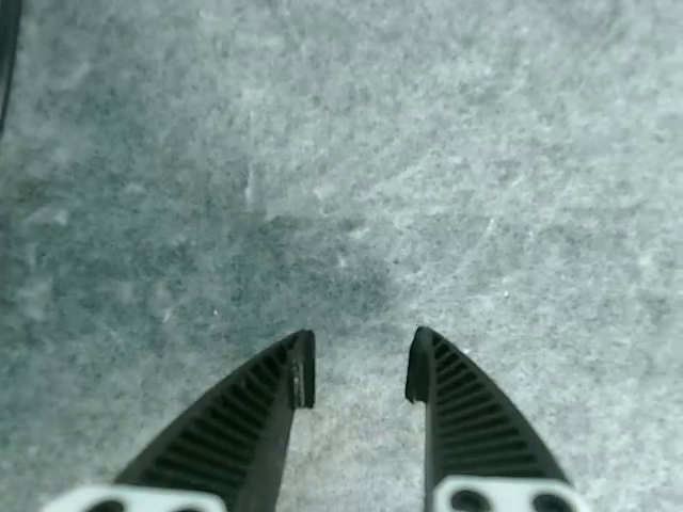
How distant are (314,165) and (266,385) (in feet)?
0.22

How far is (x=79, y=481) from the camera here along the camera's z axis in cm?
14.4

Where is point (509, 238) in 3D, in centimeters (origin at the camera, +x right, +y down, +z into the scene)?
(4.7, -0.5, 14.1)

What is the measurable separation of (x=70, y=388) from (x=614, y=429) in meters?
0.16

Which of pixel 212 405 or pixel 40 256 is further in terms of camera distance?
pixel 40 256

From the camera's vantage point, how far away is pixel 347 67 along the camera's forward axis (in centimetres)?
14.1

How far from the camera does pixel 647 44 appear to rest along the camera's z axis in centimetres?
13.9

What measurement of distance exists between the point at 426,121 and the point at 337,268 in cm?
5.1

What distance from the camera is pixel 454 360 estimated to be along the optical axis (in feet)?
0.37

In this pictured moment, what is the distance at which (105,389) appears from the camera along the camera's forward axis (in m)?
0.14

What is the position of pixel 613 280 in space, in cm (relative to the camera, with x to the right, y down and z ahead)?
(7.6, 0.7, 14.1)

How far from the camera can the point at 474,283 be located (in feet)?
0.47

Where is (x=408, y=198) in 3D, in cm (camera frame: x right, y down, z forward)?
(1.7, -1.7, 14.2)

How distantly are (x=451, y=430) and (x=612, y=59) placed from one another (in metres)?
0.12

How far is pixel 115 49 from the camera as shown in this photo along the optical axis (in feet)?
0.47

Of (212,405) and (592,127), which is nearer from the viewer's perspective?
(212,405)

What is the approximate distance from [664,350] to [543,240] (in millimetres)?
47

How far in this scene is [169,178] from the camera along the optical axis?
14.3cm

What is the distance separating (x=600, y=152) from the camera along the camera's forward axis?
140 millimetres
